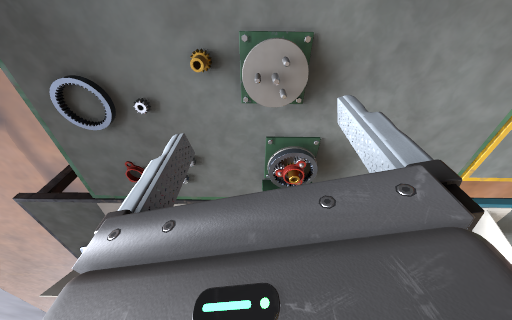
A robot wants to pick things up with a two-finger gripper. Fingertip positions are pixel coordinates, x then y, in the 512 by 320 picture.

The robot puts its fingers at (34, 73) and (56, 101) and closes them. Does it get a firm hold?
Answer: No

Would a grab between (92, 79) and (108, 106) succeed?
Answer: No

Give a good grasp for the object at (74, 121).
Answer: [[55, 73], [72, 90]]

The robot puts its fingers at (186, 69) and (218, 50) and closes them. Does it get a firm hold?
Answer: Yes

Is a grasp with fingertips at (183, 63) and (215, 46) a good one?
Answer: Yes

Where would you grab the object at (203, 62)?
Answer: [[181, 53], [220, 67]]

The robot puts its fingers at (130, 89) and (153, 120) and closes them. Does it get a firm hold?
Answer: Yes

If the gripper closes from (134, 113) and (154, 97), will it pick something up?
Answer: Yes

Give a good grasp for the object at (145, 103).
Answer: [[133, 95], [153, 113]]

